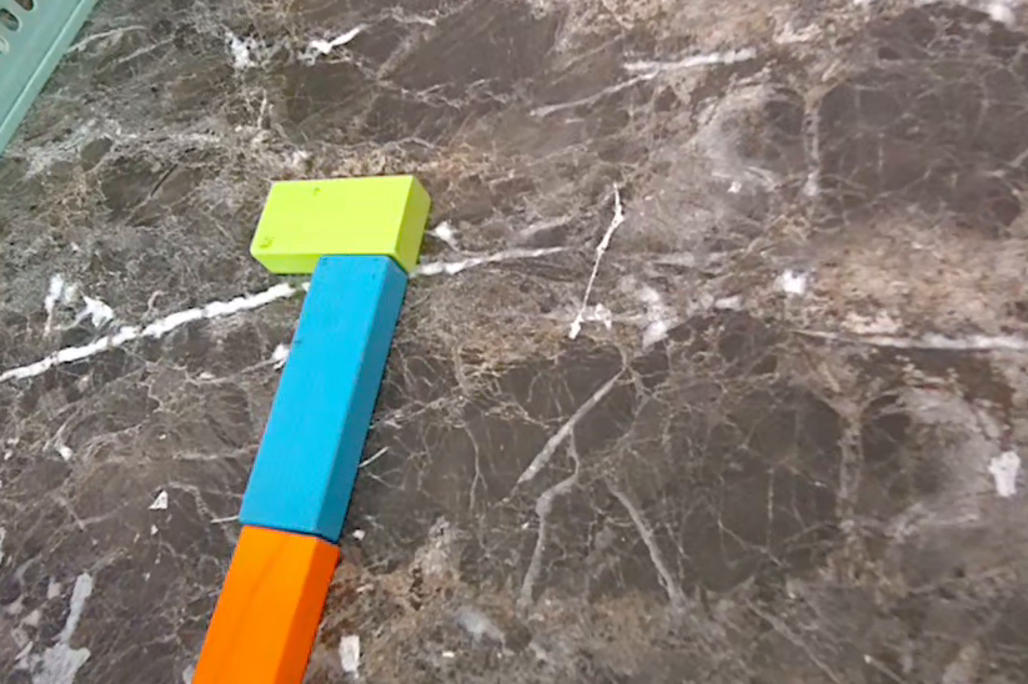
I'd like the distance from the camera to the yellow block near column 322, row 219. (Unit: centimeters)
30.2 cm, roughly.
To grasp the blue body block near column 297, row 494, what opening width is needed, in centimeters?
Close to 3.3 cm.
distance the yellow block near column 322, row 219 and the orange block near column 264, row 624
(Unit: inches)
Roughly 5.2 in in a straight line.
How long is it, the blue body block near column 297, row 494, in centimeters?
About 8.9 cm, I think.
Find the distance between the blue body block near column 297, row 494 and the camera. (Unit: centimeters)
That's 26.1 cm.
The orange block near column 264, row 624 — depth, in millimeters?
It's 248 mm away.
